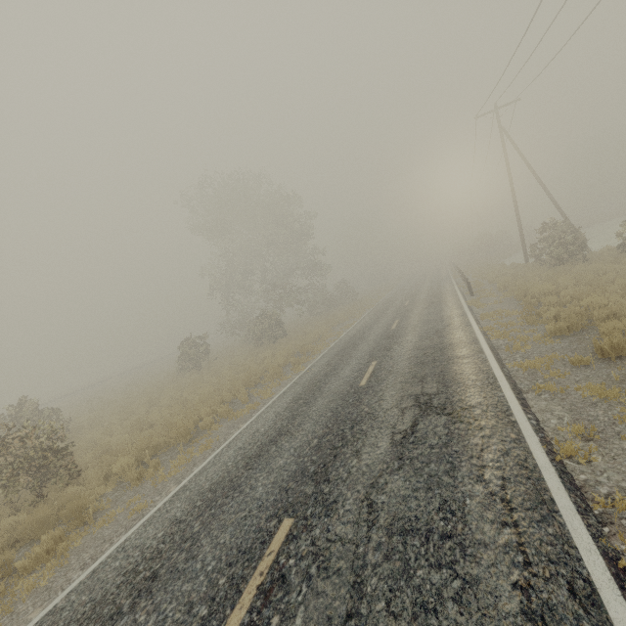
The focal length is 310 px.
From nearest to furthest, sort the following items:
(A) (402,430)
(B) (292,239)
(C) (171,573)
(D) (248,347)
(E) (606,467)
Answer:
(E) (606,467) < (C) (171,573) < (A) (402,430) < (D) (248,347) < (B) (292,239)

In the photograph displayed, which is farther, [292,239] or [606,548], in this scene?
[292,239]

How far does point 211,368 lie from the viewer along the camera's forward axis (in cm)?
2339

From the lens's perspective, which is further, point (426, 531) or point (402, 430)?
point (402, 430)

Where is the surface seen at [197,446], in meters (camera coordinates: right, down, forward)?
(-3.65, 4.20, 9.85)

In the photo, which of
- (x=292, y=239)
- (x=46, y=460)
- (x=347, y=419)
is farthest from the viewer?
(x=292, y=239)

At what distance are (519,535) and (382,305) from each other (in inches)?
976

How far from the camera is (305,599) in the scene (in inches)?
138

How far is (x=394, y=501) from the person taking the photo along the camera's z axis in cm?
453

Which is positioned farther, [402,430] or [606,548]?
[402,430]

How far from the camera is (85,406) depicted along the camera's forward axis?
25.2 m

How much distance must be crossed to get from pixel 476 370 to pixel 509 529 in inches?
201

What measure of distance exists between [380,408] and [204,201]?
32.8m

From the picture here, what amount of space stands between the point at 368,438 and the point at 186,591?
3786mm

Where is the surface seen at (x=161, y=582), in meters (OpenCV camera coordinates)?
(-2.15, 3.83, 4.45)

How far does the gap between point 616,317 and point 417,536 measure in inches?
378

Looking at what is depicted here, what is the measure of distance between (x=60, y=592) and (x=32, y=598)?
0.63m

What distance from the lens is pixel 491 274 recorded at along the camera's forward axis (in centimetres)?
2261

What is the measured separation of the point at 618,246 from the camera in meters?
16.0
